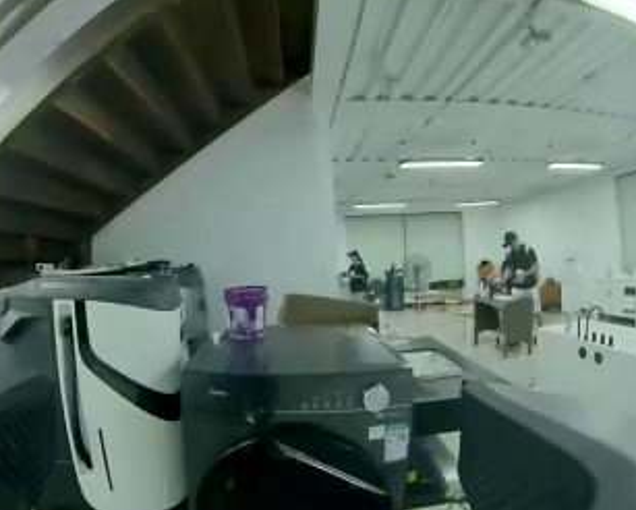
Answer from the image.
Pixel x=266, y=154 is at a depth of 214 centimeters.
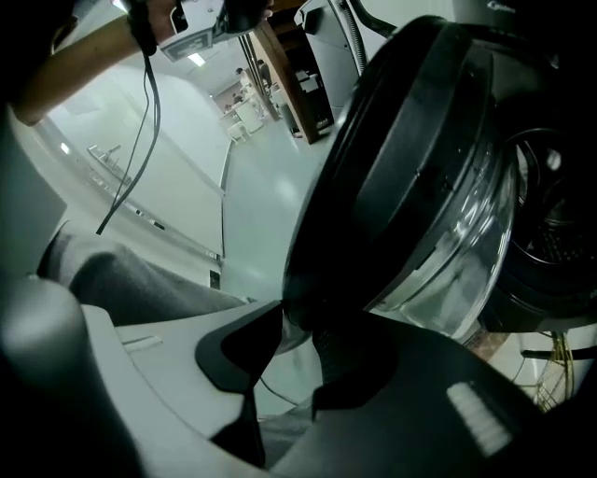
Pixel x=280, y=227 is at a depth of 101 centimeters.
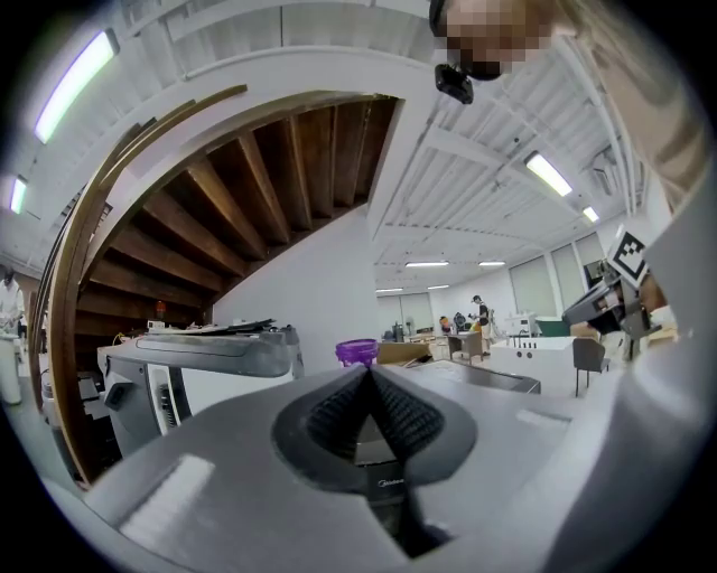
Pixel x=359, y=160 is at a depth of 123 centimeters.
